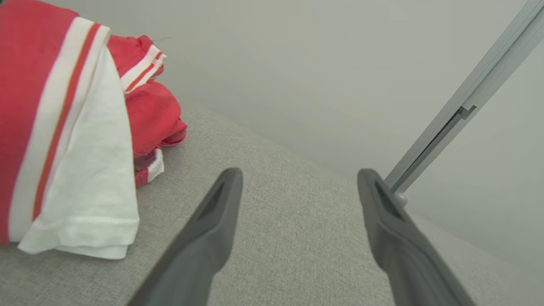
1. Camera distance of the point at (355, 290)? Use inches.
10.5in
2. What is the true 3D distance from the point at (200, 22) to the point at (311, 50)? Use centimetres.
24.2cm
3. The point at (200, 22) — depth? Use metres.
0.665m
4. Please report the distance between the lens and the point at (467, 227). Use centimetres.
72.6cm
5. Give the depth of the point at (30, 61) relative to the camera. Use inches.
6.3in
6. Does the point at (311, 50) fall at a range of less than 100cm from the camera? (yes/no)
Yes
